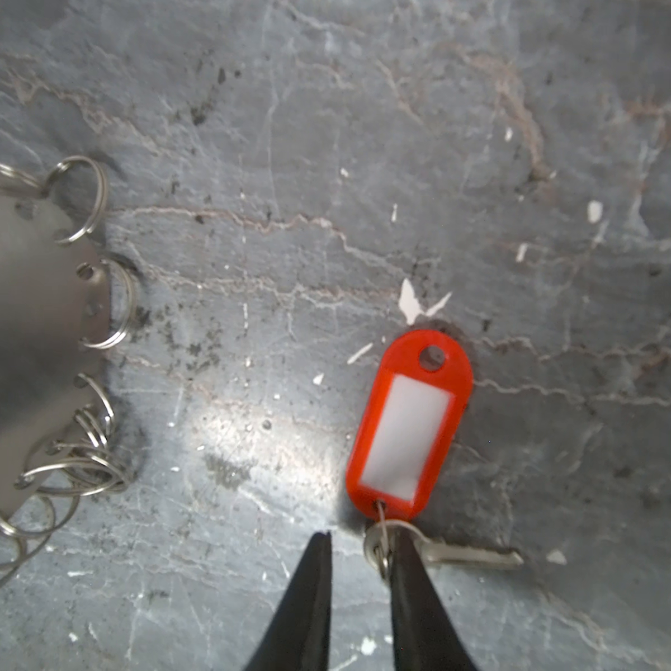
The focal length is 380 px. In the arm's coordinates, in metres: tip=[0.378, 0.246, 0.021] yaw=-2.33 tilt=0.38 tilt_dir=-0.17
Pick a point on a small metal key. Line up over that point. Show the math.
Small metal key: at (468, 558)
Spot straight below the gripper: (363, 528)
Gap right in the picture ≈ 0.028 m
Gap up in the picture ≈ -0.004 m
Picture right, in the arm's axes = (cos(yaw), sin(yaw)) = (cos(-2.33), sin(-2.33)) = (-0.688, -0.725)
Picture up, in the arm's axes = (-sin(yaw), cos(yaw)) = (0.725, -0.688)
Move = gap right × picture right + gap up × picture up = 0.028 × (-0.688, -0.725) + (-0.004) × (0.725, -0.688) = (-0.022, -0.018) m
Target = tip + move = (0.378, 0.246) + (-0.022, -0.018) = (0.356, 0.228) m
Distance to move = √((-0.022)² + (-0.018)²) = 0.028 m
Lined up already (within 0.02 m)? 0.028 ≥ 0.02, so no
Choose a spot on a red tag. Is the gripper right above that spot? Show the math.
Red tag: at (408, 424)
Spot straight below the gripper: (363, 528)
Gap right in the picture ≈ 0.011 m
Gap up in the picture ≈ 0.030 m
Picture right, in the arm's axes = (cos(yaw), sin(yaw)) = (cos(-2.33), sin(-2.33)) = (-0.688, -0.725)
Picture up, in the arm's axes = (-sin(yaw), cos(yaw)) = (0.725, -0.688)
Move = gap right × picture right + gap up × picture up = 0.011 × (-0.688, -0.725) + 0.030 × (0.725, -0.688) = (0.014, -0.029) m
Target = tip + move = (0.378, 0.246) + (0.014, -0.029) = (0.392, 0.217) m
Distance to move = √(0.014² + (-0.029)²) = 0.032 m
Lined up (within 0.02 m)? 0.032 ≥ 0.02, so no
